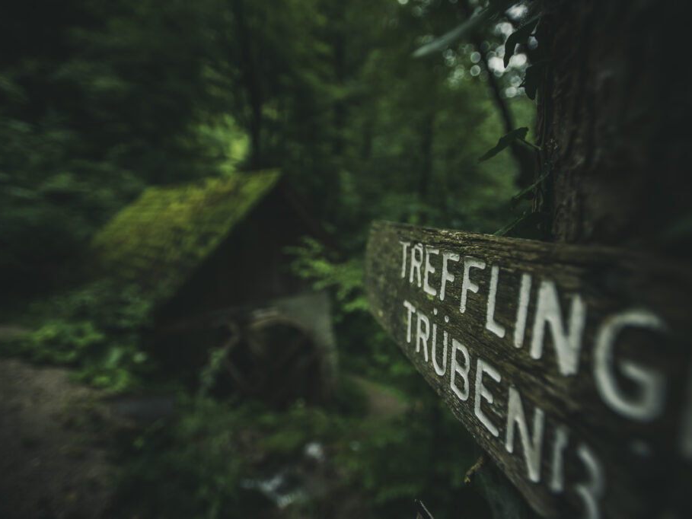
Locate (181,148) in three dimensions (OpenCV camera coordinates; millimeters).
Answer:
(-4996, -3373, 9237)

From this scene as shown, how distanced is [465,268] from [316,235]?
5.53 metres

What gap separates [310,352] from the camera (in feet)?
22.3

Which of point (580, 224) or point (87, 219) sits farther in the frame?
point (87, 219)

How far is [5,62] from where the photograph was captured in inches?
312

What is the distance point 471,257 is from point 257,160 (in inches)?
327

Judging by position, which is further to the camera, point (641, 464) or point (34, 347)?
point (34, 347)

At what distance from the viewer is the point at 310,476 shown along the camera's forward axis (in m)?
4.18

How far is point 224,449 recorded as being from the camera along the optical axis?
4.00m

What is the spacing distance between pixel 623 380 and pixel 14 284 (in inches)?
410

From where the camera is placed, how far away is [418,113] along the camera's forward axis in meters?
5.71

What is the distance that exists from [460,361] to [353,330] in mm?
10128

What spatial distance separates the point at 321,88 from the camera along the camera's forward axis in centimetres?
773

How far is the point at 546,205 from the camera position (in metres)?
0.65

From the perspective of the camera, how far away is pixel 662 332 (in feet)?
1.05

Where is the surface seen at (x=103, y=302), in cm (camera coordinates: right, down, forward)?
(-404, 71, 508)

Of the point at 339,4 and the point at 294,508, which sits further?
the point at 339,4

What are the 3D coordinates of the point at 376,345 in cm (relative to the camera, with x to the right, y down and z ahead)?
(31, 88, 306)

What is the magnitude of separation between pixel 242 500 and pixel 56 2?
44.6 ft

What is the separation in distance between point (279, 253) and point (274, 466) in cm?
341

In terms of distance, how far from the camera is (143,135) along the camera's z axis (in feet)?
28.6

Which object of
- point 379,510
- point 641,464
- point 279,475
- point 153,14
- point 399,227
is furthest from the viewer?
point 153,14

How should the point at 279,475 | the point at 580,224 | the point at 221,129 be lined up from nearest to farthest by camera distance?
the point at 580,224
the point at 279,475
the point at 221,129
